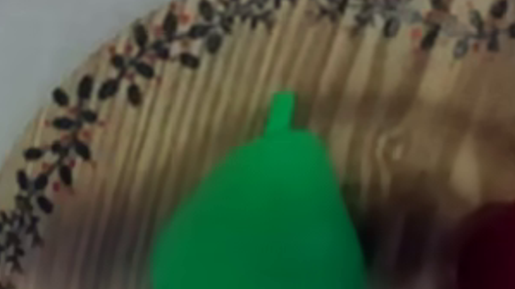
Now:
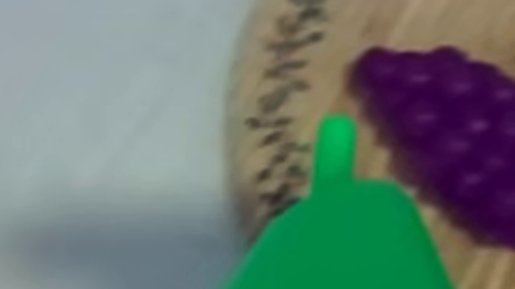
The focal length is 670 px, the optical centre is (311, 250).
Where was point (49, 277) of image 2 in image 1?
out of view
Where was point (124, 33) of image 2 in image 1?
out of view
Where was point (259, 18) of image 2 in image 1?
out of view
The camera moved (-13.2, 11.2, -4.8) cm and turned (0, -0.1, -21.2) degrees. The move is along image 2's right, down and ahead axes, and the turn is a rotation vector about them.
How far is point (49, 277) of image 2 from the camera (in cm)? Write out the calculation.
Match in image 1: out of view, so can't triangulate
Depth ≈ 32.8 cm
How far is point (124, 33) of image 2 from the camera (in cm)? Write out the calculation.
Match in image 1: out of view, so can't triangulate
Depth ≈ 31.7 cm
